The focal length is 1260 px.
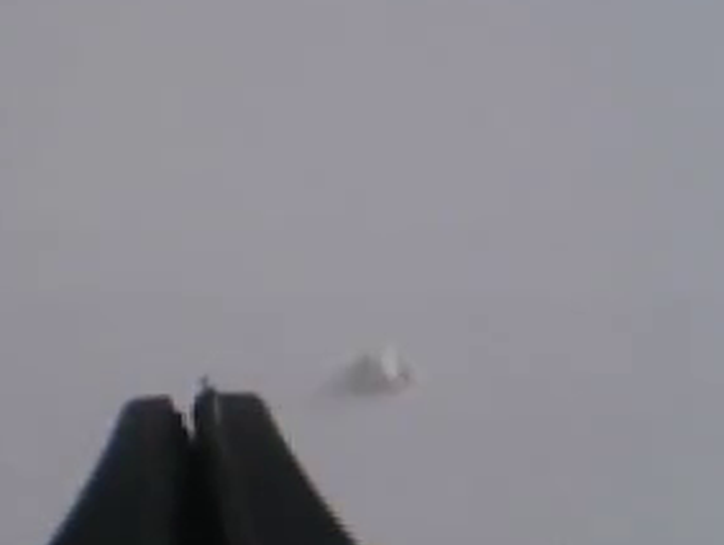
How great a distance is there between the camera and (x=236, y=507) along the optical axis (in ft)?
0.311

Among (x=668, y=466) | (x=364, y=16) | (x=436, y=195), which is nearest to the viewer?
(x=364, y=16)

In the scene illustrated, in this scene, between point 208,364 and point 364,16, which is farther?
point 208,364

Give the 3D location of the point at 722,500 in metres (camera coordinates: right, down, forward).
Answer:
(0.136, 0.086, 0.525)

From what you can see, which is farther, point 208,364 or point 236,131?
point 208,364

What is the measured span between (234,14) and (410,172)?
8.3 centimetres

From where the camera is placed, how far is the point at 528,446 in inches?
19.38

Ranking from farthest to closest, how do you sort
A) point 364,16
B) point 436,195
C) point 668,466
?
1. point 668,466
2. point 436,195
3. point 364,16

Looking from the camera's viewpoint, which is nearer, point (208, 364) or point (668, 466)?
point (208, 364)

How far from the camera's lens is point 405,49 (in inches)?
15.57

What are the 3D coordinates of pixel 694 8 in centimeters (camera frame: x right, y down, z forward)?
(10.3, -8.3, 41.0)

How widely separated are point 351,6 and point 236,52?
3.8 cm

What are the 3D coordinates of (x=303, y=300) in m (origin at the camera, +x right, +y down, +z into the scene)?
(-0.020, 0.010, 0.438)

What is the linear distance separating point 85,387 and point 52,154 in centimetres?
9.2

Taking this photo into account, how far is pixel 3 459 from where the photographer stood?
44.6 cm

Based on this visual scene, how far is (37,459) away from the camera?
0.449 meters

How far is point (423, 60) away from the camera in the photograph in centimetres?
39.9

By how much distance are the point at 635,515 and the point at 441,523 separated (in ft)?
0.250

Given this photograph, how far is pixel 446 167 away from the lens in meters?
0.422

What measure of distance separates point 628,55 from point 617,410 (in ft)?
0.469

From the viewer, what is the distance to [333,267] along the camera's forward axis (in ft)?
1.422

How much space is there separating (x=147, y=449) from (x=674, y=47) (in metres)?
0.344

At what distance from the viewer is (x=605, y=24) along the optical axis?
1.332ft
